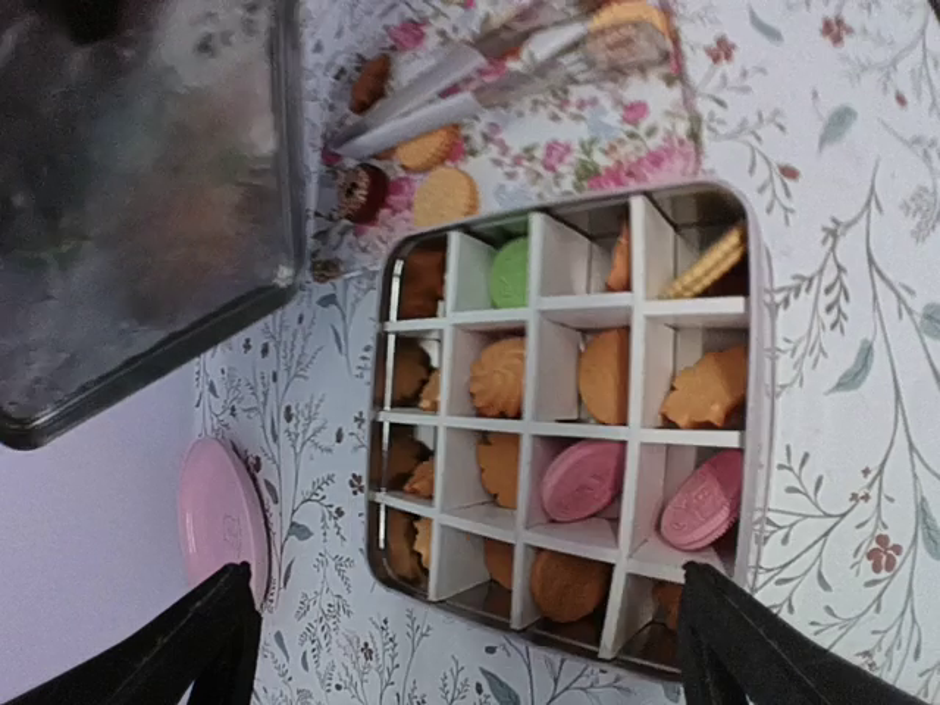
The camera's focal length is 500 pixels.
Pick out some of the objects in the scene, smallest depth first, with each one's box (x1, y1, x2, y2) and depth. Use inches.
- pink macaron: [659, 449, 743, 551]; 6.2 in
- brown cookie: [661, 345, 748, 429]; 6.8 in
- brown cookie: [607, 220, 632, 292]; 7.4 in
- pink macaron: [540, 441, 626, 521]; 7.5 in
- brown cookie: [530, 549, 611, 623]; 7.7 in
- brown cookie: [577, 329, 630, 424]; 8.2 in
- metal tray with dividers: [367, 184, 770, 677]; 8.4 in
- brown cookie: [469, 338, 526, 419]; 8.6 in
- brown cookie: [483, 539, 514, 590]; 8.7 in
- brown cookie: [477, 432, 520, 510]; 9.0 in
- brown cookie: [414, 518, 432, 568]; 9.5 in
- brown cookie: [386, 510, 423, 580]; 9.5 in
- brown cookie: [419, 370, 441, 413]; 9.9 in
- brown cookie: [404, 458, 435, 499]; 10.0 in
- metal tongs: [329, 0, 673, 159]; 10.4 in
- round beige cookie: [413, 167, 479, 229]; 11.5 in
- round beige cookie: [395, 125, 461, 172]; 12.2 in
- brown cookie: [350, 54, 391, 115]; 14.3 in
- pink plate: [179, 439, 269, 605]; 18.3 in

